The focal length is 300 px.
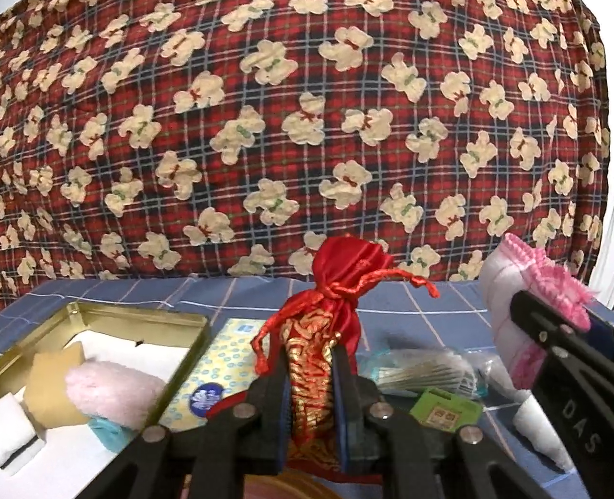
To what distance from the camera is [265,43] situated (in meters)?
0.34

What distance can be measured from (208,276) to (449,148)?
0.44 meters

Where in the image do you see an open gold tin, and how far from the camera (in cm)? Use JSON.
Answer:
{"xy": [139, 317], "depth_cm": 25.9}

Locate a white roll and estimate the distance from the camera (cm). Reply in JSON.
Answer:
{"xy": [541, 437], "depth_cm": 13.0}

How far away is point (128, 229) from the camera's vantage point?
16.41 inches

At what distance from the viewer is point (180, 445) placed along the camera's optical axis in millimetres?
61

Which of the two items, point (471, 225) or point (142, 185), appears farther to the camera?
point (471, 225)

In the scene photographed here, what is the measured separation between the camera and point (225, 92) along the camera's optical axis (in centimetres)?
35.7

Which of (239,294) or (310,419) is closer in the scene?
(310,419)

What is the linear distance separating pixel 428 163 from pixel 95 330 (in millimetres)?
514

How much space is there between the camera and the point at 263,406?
76 mm

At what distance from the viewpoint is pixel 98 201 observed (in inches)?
15.49

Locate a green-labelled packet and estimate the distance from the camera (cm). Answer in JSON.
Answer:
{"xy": [446, 408], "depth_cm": 16.7}

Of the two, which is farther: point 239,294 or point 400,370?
point 239,294

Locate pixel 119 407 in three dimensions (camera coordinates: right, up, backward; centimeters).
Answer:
(-11.2, -8.9, -12.7)

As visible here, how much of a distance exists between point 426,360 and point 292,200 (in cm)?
28.5

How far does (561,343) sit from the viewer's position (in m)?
0.08

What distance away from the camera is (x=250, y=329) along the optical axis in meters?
0.23

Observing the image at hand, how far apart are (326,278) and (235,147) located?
12.66 inches

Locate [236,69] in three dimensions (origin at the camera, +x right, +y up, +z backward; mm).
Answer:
(-99, 255, -348)

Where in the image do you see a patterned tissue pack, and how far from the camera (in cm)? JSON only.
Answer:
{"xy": [211, 375], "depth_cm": 16.9}
